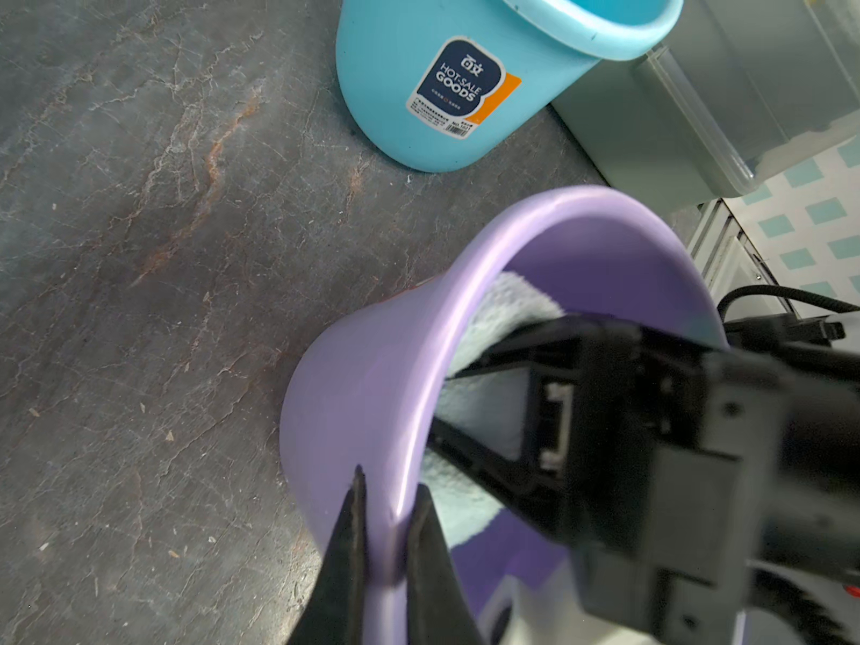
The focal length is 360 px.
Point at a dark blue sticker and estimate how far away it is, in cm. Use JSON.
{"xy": [463, 77], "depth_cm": 22.7}
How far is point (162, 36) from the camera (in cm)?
28.0
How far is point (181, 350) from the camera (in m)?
0.24
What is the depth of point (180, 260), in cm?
25.5
